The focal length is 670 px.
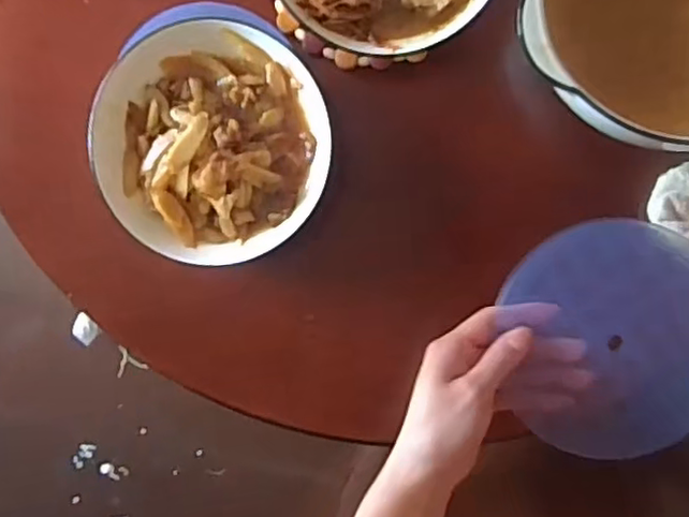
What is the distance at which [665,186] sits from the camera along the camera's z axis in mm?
473

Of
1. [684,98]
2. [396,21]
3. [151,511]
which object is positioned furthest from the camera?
[151,511]

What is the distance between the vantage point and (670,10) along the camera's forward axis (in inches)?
17.53

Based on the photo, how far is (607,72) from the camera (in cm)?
45.0

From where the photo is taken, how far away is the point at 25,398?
61.5 cm

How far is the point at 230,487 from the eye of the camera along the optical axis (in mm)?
594

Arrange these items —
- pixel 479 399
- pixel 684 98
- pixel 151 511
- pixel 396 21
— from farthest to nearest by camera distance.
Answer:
pixel 151 511, pixel 396 21, pixel 684 98, pixel 479 399

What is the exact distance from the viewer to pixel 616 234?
0.408 m

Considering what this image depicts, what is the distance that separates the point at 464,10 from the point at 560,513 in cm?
45.8

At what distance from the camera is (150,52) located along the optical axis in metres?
0.509

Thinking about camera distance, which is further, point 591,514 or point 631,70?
point 591,514

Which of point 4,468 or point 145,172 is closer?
point 145,172

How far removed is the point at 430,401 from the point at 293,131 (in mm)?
231

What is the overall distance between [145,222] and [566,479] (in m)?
0.444

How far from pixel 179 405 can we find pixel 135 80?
10.81 inches

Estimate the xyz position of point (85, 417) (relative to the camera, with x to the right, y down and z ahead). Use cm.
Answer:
(-22.7, 14.2, 61.0)

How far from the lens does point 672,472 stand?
747 millimetres

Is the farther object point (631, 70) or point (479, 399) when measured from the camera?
point (631, 70)

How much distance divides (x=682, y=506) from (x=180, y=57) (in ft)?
2.361

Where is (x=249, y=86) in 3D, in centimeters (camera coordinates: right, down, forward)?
(-6.9, -12.8, 51.0)

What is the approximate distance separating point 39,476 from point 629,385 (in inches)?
20.28

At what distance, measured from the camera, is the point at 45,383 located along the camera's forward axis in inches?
24.04

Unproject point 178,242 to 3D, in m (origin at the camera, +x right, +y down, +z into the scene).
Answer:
(-0.124, -0.011, 0.519)
